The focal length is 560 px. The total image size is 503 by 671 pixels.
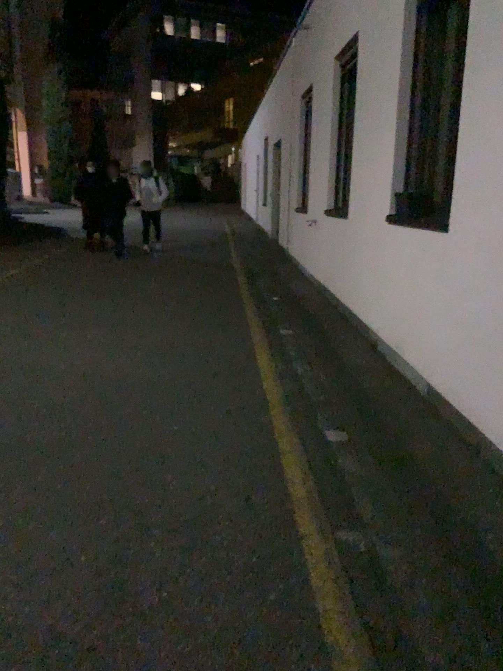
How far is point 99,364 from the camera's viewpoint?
428 cm

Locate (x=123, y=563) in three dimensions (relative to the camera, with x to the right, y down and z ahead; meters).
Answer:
(-0.48, 0.88, 2.10)

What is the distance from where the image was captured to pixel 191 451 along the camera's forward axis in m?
3.01

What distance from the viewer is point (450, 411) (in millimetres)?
3170

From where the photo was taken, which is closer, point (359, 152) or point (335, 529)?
point (335, 529)

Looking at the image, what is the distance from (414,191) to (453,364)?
5.60ft

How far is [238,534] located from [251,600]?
379 mm

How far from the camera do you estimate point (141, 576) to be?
6.68ft

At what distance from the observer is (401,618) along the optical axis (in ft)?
6.18

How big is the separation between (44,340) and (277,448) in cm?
259

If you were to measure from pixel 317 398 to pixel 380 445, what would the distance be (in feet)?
2.53

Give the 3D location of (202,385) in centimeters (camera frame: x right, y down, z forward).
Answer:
(-35, 41, 399)

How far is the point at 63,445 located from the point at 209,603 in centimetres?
139

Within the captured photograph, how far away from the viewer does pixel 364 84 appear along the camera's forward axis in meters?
4.73

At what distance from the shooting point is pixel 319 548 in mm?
2248

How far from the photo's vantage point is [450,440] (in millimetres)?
3061

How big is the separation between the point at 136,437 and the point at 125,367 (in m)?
1.23

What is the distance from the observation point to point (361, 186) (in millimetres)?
4840

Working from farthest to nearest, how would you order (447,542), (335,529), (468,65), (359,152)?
(359,152) → (468,65) → (335,529) → (447,542)

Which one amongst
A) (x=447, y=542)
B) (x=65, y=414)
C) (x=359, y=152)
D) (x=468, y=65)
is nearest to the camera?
(x=447, y=542)

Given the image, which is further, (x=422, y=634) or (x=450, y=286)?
(x=450, y=286)

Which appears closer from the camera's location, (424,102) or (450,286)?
(450,286)

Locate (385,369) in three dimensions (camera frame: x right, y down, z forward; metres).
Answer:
(1.00, 0.31, 4.19)
